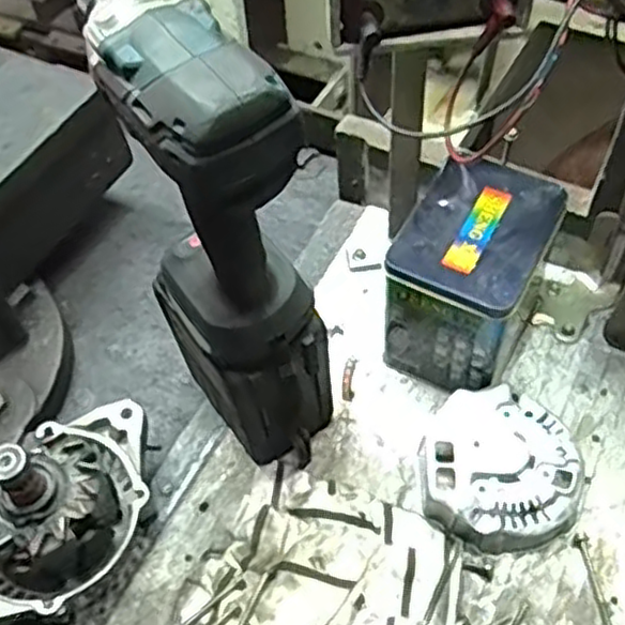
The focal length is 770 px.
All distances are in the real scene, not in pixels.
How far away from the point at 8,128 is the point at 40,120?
1.10 inches

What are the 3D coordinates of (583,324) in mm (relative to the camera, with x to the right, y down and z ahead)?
(224, 10, 633)

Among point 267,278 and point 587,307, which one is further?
point 587,307

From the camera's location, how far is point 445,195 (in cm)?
54.6

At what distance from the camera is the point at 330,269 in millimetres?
687

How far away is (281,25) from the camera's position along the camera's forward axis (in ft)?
4.22

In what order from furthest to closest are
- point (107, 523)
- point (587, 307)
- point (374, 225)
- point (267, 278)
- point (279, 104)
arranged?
point (374, 225), point (587, 307), point (107, 523), point (267, 278), point (279, 104)

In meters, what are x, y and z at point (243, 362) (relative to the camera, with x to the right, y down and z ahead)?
(-0.042, 0.030, 0.463)

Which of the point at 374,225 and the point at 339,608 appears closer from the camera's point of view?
the point at 339,608

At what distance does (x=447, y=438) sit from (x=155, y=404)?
0.25 m

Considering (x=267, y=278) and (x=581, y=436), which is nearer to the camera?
(x=267, y=278)

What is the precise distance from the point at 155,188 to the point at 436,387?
1.254ft

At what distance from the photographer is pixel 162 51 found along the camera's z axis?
0.33 meters

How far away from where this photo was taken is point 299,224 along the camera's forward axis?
787 millimetres

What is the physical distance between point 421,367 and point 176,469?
0.21m

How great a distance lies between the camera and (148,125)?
32.2cm

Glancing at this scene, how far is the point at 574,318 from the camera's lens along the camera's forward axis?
0.64 meters

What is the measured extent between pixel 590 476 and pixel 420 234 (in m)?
0.22

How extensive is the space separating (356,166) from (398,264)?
0.21 m

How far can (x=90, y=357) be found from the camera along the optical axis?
0.68m

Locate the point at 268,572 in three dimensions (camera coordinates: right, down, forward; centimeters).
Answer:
(-3.0, 17.5, 51.3)

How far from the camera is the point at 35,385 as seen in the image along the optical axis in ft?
2.06

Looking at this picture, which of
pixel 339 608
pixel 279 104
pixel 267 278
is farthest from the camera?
pixel 339 608
